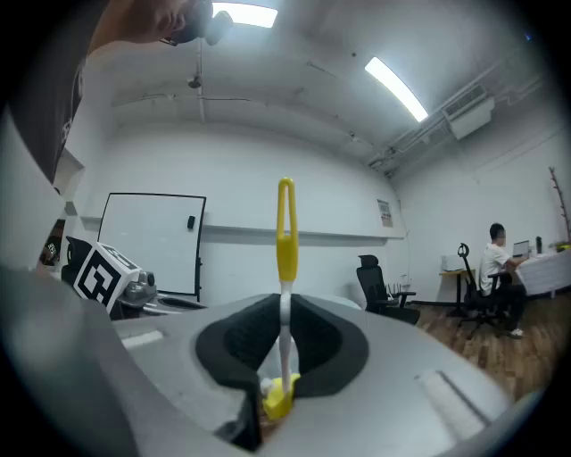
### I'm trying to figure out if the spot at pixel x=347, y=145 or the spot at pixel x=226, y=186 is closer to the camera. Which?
The spot at pixel x=226, y=186

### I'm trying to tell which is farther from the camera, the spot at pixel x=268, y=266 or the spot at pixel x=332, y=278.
The spot at pixel x=332, y=278

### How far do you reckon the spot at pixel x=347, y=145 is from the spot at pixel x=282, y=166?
1.32 metres

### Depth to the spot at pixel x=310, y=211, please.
1.75 metres

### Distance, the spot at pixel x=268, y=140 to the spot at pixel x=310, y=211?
1.26 metres

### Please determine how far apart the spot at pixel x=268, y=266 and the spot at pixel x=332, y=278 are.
0.94 metres

